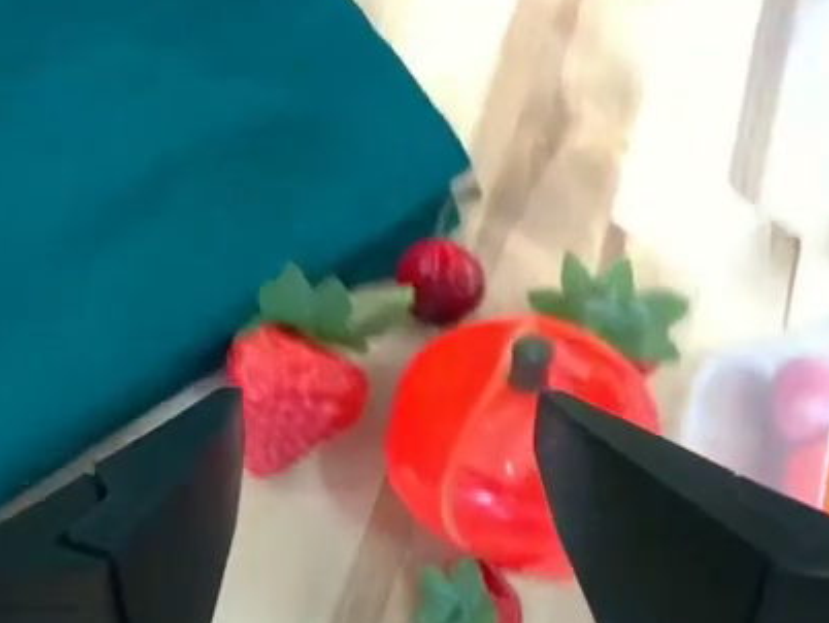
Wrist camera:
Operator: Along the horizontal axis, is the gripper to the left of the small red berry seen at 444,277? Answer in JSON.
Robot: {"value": true}
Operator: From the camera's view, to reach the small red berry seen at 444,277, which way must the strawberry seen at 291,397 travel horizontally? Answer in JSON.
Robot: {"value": "right"}
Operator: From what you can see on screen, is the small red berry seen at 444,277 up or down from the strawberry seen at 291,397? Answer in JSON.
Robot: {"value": "up"}
